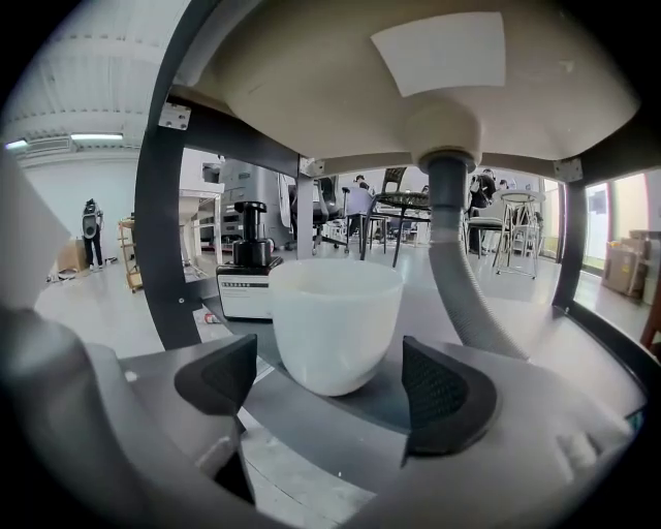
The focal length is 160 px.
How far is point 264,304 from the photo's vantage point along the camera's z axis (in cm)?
16.4

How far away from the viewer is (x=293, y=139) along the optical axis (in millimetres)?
198

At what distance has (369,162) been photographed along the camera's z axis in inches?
11.64

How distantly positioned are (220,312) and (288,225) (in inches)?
61.92

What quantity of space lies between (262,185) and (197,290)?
129.3cm

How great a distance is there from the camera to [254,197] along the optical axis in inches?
46.66

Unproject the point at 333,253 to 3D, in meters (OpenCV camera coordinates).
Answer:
(0.043, -0.067, 1.476)

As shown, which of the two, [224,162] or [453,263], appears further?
[224,162]

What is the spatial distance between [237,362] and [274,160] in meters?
0.370

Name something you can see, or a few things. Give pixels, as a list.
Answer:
- sink (414,92)
- white cup (336,310)
- shelf (340,414)

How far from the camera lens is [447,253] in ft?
0.413

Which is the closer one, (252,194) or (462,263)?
(462,263)

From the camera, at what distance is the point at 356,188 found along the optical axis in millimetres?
1888

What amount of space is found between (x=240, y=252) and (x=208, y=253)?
155.3 centimetres

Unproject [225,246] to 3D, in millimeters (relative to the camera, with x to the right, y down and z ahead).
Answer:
(-923, -128, 1253)

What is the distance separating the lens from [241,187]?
1.171 metres

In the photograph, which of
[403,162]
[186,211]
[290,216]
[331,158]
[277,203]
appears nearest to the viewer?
[403,162]

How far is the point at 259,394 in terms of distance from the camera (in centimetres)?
32.1
